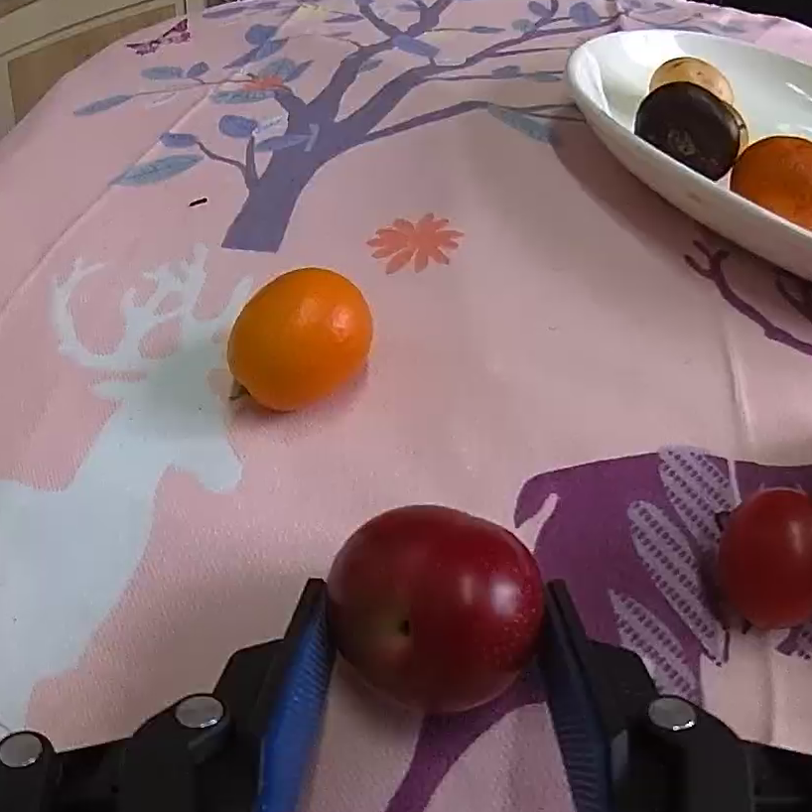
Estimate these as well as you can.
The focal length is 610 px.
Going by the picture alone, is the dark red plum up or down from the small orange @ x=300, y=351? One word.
down
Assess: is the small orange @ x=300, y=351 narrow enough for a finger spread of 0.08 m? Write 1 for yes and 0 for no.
1
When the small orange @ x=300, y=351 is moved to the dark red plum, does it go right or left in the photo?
right
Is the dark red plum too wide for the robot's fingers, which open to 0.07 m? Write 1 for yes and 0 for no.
0
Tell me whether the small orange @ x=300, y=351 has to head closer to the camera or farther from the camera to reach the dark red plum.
closer
